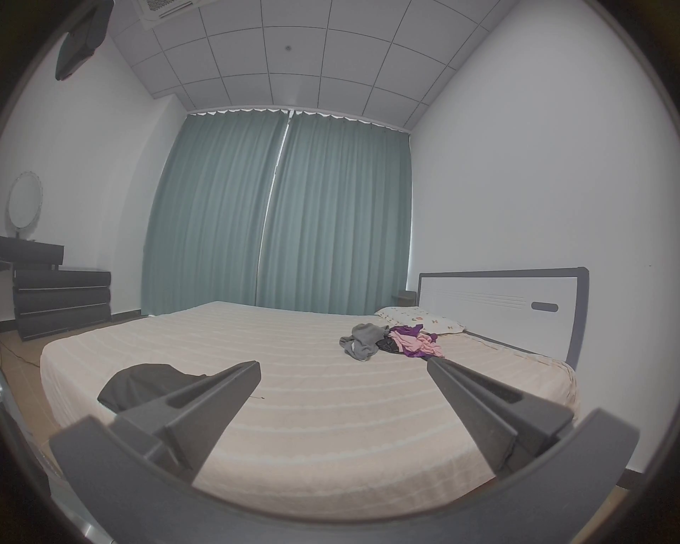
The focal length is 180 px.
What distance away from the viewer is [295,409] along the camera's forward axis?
37.0 cm

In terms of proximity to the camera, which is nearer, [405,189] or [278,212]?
[278,212]

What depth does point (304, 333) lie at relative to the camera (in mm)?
978

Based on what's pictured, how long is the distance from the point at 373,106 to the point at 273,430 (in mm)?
2945

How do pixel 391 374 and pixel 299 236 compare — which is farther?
pixel 299 236

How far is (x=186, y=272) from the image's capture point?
67.46 inches

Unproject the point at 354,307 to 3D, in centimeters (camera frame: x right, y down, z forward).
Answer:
(16.7, 39.6, 201.6)

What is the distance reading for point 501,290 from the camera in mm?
871

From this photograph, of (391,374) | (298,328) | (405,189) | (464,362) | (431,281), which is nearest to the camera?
(391,374)

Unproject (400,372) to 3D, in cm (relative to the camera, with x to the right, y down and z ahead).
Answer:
(22.5, 36.6, 60.5)

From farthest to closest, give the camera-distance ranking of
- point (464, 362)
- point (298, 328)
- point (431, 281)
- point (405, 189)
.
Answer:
point (405, 189) → point (431, 281) → point (298, 328) → point (464, 362)

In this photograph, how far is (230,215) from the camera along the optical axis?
5.930 feet

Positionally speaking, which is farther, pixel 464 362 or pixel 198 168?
pixel 198 168

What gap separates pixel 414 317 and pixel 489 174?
116.5cm

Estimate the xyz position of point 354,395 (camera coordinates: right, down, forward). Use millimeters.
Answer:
(42, 344, 453)

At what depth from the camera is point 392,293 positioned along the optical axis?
211.7cm

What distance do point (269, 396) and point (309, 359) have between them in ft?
0.87

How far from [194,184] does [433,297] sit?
2.91m

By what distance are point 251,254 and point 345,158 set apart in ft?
5.23

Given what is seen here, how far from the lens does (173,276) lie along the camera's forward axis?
66.16 inches

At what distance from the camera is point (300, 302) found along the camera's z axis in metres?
1.92

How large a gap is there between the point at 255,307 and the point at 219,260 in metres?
0.75

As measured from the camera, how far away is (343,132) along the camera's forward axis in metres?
2.04
